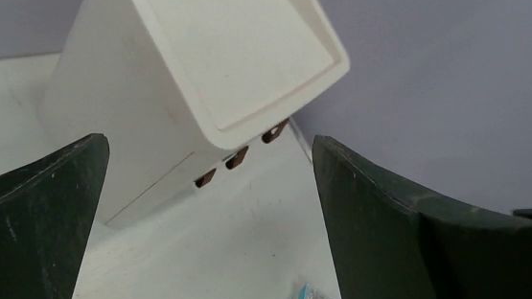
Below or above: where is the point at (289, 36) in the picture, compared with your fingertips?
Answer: above
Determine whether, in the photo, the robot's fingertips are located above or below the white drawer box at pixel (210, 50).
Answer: below
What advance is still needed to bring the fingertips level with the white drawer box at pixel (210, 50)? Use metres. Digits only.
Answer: 0.176
